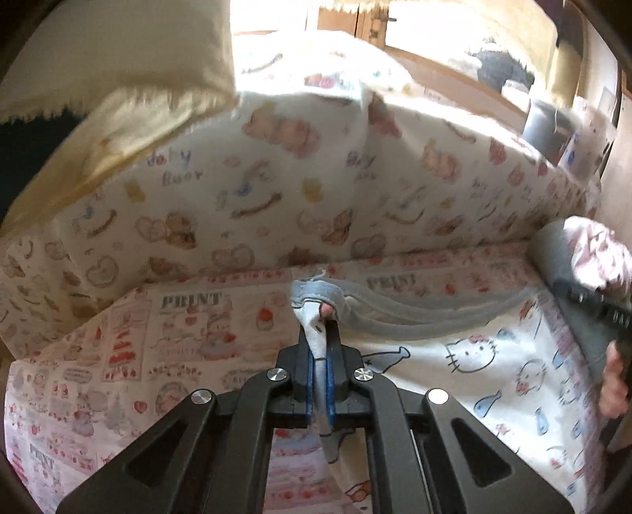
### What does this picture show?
The picture shows a black gripper grasping a white printed fabric item with grey trim over a bed-like surface covered in pink-and-white patterned fabric.

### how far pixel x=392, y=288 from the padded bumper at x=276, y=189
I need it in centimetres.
12.8 centimeters

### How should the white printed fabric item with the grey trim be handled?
It should be gripped gently but securely by its grey trim and lifted slowly to avoid stretching or snagging the fabric.

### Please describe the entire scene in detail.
A black two-fingered gripper holds the grey edge of a white fabric item printed with cartoon designs, above a pink-and-white patterned sheet. A padded, cartoon-printed border curves behind it, with cream fringed fabric at the upper left. At the right edge, part of a hand is visible near another dark device, and assorted items appear in the background.

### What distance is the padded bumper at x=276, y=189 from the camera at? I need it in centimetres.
15.6 centimeters

